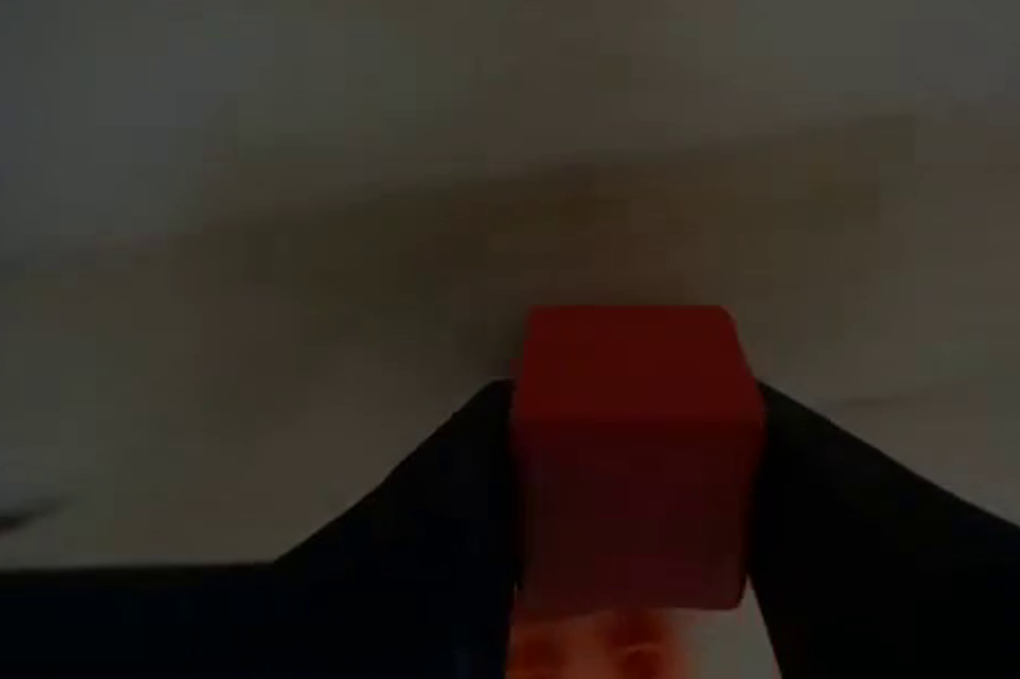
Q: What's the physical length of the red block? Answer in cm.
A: 4.2 cm
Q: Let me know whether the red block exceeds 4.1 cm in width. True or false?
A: False
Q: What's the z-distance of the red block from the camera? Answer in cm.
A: 8.7 cm
